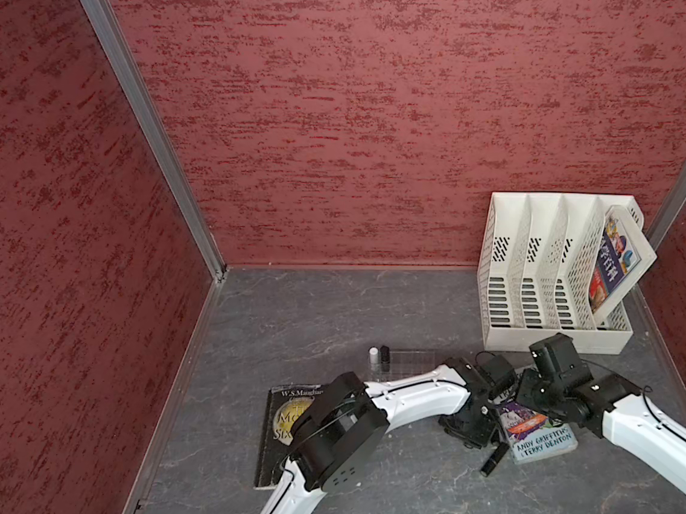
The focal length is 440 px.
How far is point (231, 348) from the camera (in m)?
1.068
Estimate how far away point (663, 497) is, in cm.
85.3
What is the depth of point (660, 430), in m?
0.525
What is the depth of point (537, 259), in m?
1.180
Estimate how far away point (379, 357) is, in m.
0.956
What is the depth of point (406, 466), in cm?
88.4
